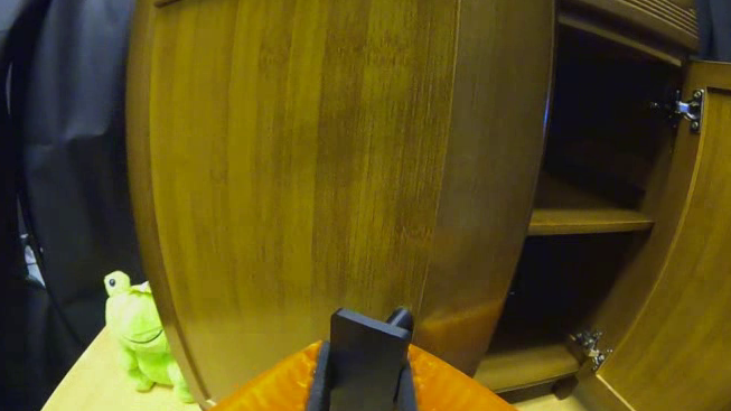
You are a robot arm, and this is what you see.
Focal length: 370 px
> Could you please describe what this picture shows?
A gripper with orange and black parts is in front of a wooden cabinet with an open door and shelves inside, with a green frog plush toy off to the left and dark fabric behind it.
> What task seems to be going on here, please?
The gripper seems to be opening or closing the doors of a wooden cabinet.
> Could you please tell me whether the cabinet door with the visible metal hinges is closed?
No, it is open.
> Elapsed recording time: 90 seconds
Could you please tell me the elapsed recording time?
90 seconds
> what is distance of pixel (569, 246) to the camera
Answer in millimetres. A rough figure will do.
492
